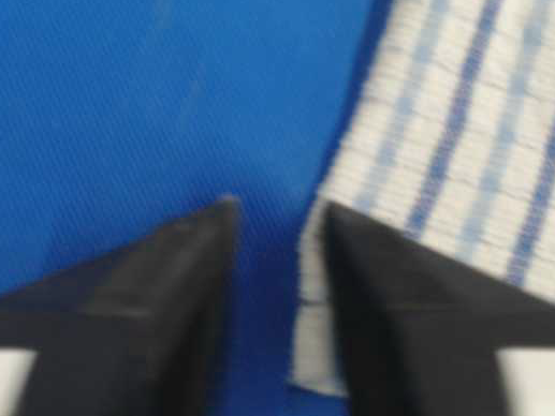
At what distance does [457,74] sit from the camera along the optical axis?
166 mm

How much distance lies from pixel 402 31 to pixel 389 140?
27 mm

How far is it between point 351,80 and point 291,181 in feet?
0.095

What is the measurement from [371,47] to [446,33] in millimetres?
18

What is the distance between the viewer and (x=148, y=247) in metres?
0.125

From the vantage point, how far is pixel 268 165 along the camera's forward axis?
0.162 m

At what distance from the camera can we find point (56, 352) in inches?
3.79

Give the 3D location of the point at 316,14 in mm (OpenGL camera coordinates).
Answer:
(9, 48, -166)

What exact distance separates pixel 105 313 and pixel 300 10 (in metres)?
0.097

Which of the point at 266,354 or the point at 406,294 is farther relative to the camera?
the point at 266,354

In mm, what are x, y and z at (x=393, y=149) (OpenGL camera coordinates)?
(28, 14, -162)

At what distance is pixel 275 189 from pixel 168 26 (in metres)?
0.047

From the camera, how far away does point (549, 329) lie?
0.091 metres

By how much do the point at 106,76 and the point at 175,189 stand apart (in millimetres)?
32

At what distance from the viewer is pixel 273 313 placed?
160 millimetres

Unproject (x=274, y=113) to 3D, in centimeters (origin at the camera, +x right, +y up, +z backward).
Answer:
(-0.1, 2.3, -16.4)

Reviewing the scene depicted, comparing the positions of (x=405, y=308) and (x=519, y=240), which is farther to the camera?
(x=519, y=240)

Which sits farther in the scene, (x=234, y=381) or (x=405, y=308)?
(x=234, y=381)

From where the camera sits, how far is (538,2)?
17.1cm

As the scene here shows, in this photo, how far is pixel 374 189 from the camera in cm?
16.1

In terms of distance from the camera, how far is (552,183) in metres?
0.169
